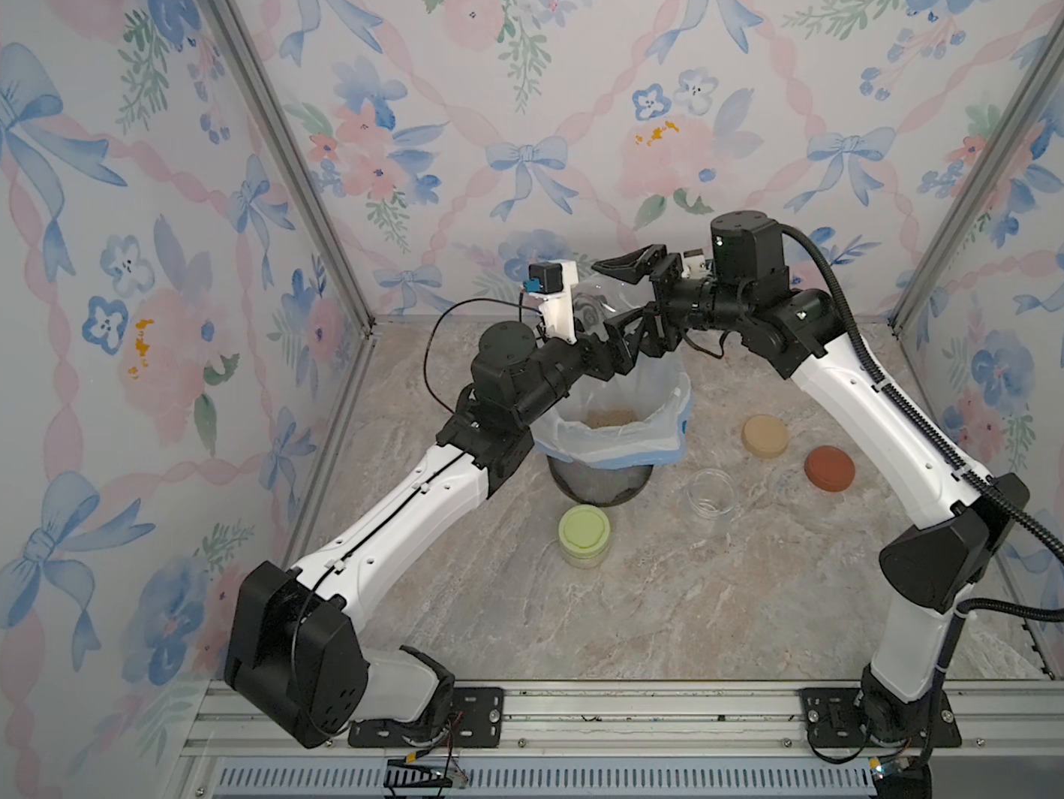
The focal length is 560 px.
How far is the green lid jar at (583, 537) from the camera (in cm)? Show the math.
Actual span ≈ 10.1 cm
Endpoints: (583, 504), (583, 570)
Span in the image = 570 − 504 = 66 px
Depth = focal length × actual span ÷ span in the image = 560 × 10.1 ÷ 66 = 85.7 cm
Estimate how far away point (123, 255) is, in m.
0.622
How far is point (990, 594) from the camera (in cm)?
86.8
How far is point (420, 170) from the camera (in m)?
1.002
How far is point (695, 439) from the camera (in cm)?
104.4
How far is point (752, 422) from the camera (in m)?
1.056
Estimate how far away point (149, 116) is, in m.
0.666
